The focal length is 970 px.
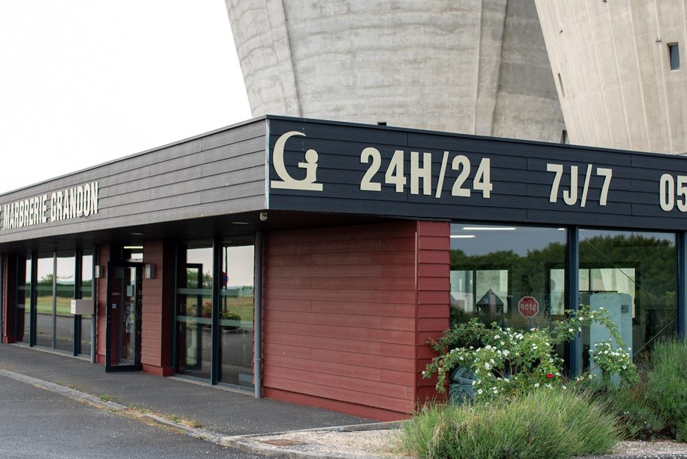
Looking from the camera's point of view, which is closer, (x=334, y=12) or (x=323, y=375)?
(x=323, y=375)

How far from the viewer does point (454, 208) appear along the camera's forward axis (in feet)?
38.8

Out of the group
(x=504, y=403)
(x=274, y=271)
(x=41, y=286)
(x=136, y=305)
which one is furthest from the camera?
(x=41, y=286)

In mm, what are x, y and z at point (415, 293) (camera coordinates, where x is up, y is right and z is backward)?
(-772, 860, -11584)

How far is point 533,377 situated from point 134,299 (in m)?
10.5

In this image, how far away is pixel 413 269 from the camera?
11665 millimetres

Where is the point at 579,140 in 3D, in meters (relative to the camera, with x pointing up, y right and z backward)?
(2.31, 6.13, -25.13)

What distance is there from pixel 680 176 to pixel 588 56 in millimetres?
10644

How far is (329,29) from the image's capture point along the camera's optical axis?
130ft

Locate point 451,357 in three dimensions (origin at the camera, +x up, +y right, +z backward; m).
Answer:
(-1.48, 1.25, -11.19)

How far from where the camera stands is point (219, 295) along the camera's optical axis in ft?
52.9

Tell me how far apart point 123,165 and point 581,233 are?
6977 mm

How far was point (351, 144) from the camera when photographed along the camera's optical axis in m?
11.1

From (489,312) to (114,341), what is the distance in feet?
30.1

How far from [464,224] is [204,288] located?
6116mm

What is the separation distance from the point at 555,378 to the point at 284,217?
384 cm

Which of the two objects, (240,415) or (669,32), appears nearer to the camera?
(240,415)

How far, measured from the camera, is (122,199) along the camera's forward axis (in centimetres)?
1498

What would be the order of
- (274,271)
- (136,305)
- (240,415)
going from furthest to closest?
(136,305) → (274,271) → (240,415)

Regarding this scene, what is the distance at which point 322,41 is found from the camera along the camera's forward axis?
130ft

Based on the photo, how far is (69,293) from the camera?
2305cm

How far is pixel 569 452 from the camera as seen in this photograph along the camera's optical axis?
8914mm

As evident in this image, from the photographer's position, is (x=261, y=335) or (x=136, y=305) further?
(x=136, y=305)
